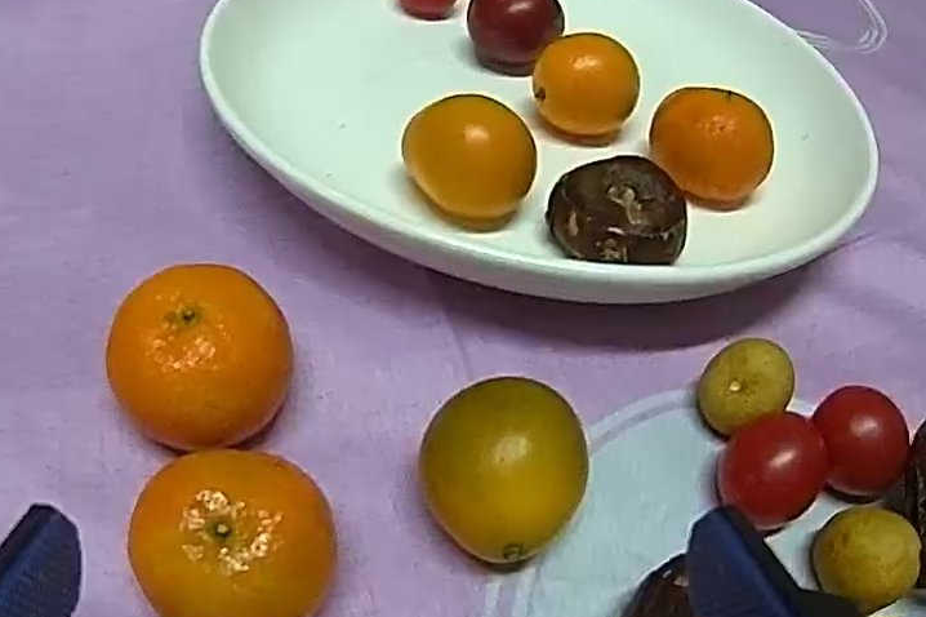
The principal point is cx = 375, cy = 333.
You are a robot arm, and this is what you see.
Hey, could you tell me where the yellow-green citrus sits relative to the gripper camera? Give me x, y, z in cm, with the axes defined as x forward, y right, z down. -> [15.9, 2.6, 3.7]
